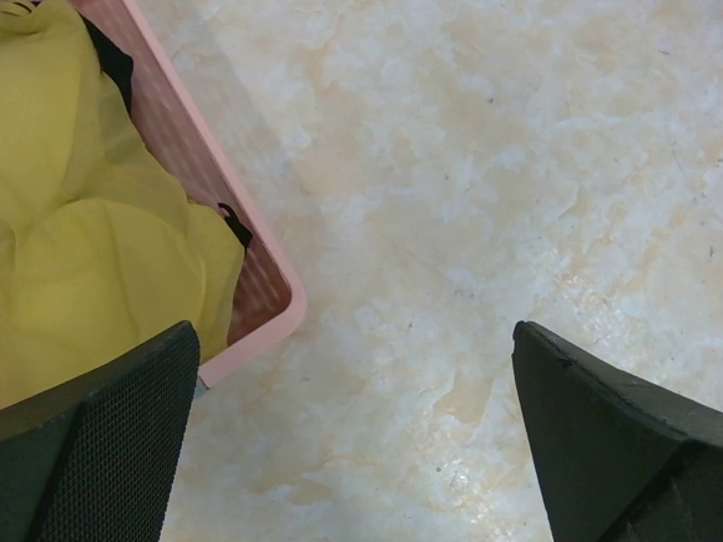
<question>In three-dimensional space, how far apart are point <160, 274> and point <101, 141>? Tell me briefly.</question>
<answer>Just about 9.3 cm.</answer>
<question>Which is nearer to us in this shot, point <658, 239> or point <160, 274>? Tell me briefly.</question>
<answer>Point <160, 274>, by the look of it.</answer>
<question>What is the depth value of point <455, 418>? Tell me briefly.</question>
<answer>About 33.9 cm.</answer>
<question>What's the range from the camera to point <410, 454>? Tell me briefly.</question>
<answer>Estimated at 33.5 cm.</answer>
<question>quick q: point <362, 49> farther from cam than point <241, 211>?</question>
<answer>Yes.</answer>
<question>Would you say point <101, 141> lies more than 60 cm from where the camera is?</question>
<answer>No.</answer>
<question>Estimate the real-world distance between point <455, 418> and point <241, 211>. Tell me briefly.</question>
<answer>Roughly 18.3 cm.</answer>
